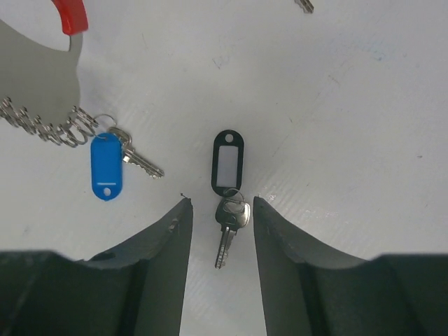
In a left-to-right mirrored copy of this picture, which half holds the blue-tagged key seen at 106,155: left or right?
Right.

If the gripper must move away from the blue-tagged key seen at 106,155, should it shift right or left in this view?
Right.

